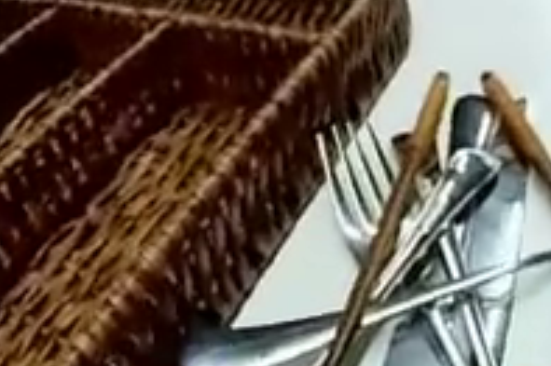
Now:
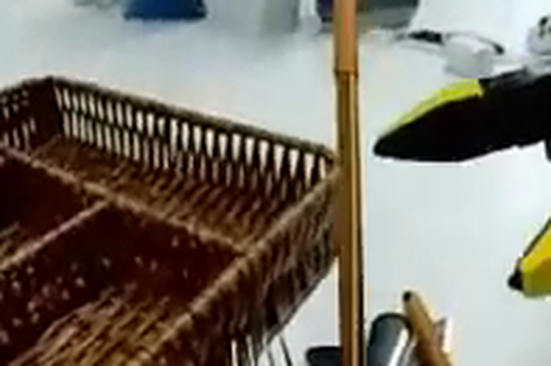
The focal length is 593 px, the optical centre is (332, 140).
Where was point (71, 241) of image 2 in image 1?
[138, 67]
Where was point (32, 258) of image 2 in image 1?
[101, 88]
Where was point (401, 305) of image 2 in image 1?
[480, 87]
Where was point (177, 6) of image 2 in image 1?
out of view
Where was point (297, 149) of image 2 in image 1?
out of view
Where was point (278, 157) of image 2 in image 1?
out of view
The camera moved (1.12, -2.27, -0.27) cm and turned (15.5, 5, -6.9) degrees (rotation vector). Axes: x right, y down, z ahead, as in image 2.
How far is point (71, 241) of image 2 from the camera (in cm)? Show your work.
Same point in image 1: (138, 67)
Lens distortion: too large to triangulate
Depth by eye: about 24.1 cm
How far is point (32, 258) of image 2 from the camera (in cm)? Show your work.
Same point in image 1: (101, 88)
Lens distortion: too large to triangulate
Depth by eye: about 22.1 cm
